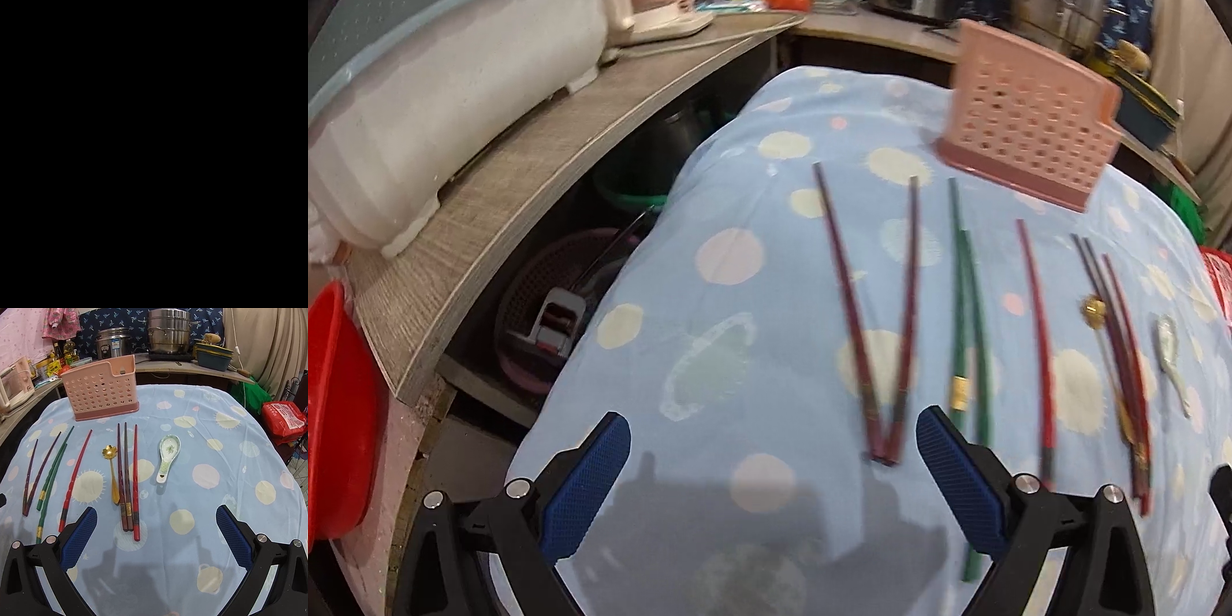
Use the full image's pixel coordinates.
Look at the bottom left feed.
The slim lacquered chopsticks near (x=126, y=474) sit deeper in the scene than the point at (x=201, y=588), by 0.118 metres.
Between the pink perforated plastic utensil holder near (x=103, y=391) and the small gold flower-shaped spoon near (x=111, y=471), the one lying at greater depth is the pink perforated plastic utensil holder.
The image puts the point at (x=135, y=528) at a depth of 0.175 metres.
